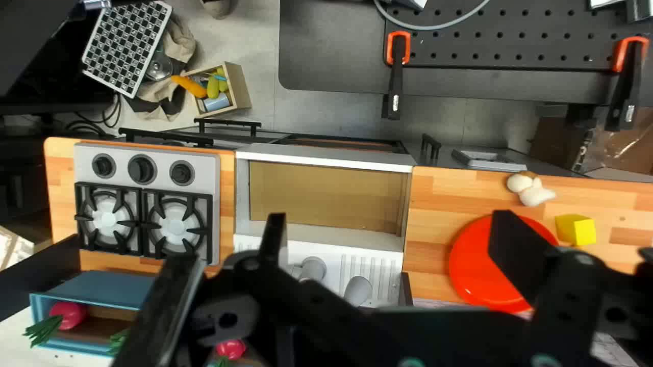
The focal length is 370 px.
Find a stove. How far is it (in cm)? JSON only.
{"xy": [146, 189], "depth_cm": 71.3}
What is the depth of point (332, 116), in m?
1.231
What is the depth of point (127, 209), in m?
0.728
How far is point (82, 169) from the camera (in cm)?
73.4
